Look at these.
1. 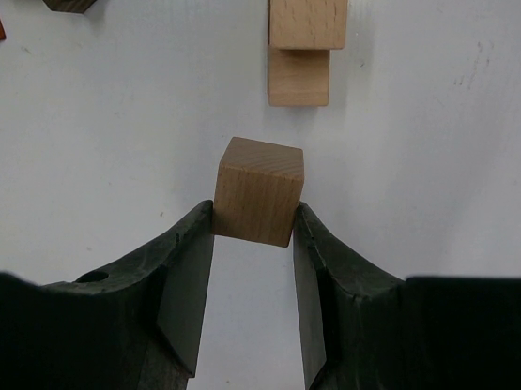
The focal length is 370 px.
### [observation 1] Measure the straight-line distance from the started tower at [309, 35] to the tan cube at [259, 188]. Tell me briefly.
Roughly 63 millimeters in a straight line.

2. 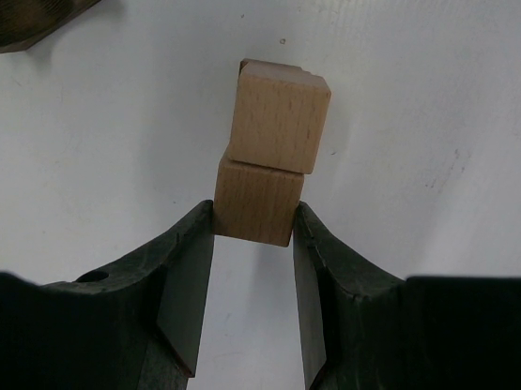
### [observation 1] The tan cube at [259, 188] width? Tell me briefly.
Probably around 30 millimeters.

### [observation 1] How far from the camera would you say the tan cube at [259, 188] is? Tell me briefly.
Somewhere near 130 millimeters.

